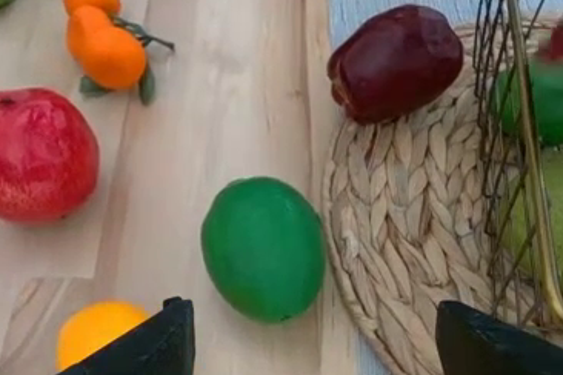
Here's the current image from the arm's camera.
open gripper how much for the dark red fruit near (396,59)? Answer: About 3.3 inches across.
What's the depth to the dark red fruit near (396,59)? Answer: Roughly 12.2 inches from the viewpoint.
